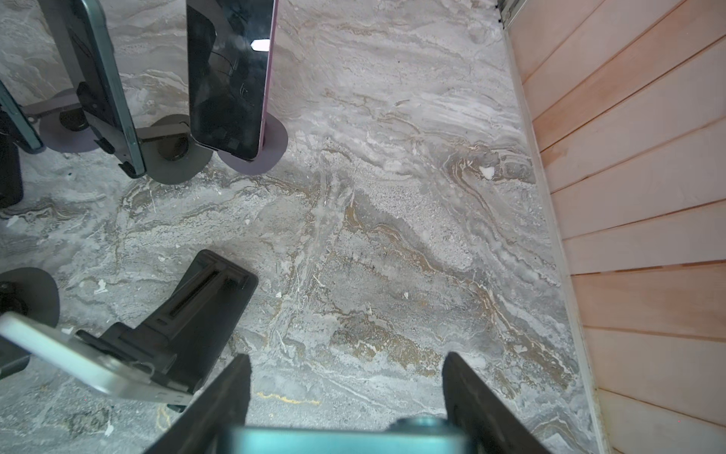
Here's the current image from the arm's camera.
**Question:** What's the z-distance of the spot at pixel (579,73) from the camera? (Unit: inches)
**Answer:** approx. 14.0 in

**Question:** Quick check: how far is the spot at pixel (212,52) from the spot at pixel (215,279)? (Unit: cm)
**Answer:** approx. 18.7 cm

